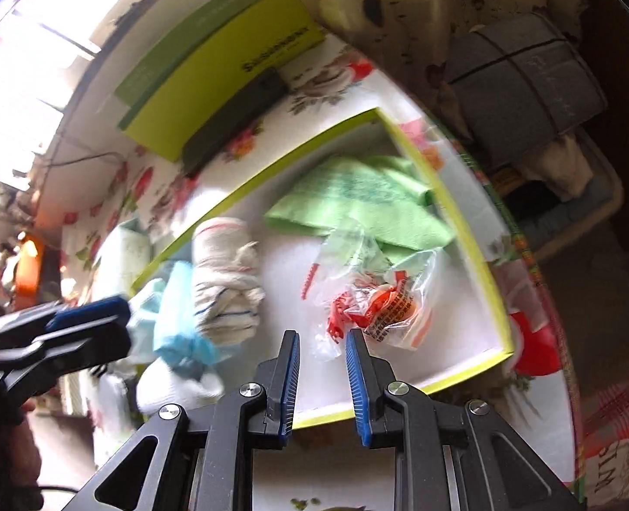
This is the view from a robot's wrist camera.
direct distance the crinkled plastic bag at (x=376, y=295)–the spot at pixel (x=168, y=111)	330 mm
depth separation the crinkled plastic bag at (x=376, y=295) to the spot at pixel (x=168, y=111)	151 mm
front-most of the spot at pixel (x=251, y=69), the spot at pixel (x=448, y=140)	the spot at pixel (x=448, y=140)
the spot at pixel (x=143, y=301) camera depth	181 mm
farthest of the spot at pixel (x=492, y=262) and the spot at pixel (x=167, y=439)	the spot at pixel (x=492, y=262)
